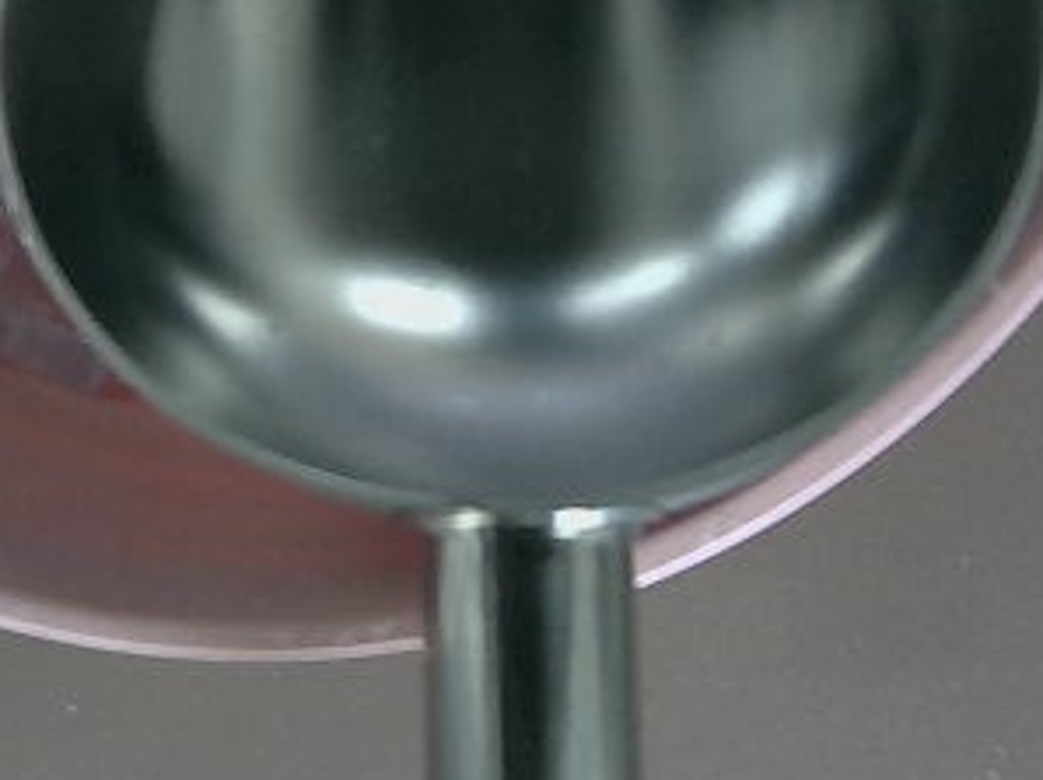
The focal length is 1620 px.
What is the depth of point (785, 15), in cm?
16.3
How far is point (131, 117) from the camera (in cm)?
16.1
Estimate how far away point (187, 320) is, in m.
0.156
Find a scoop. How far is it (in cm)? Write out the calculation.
Pixel: (512, 194)
Edge pixels: (70, 308), (1006, 243)
Size in the image = √((1006 - 70)² + (308 - 243)²) = 938 px
Physical size ≈ 9.0 cm
Distance from the camera = focal length × physical size / size in the image = 1620 × 9.0 / 938 = 15.5 cm
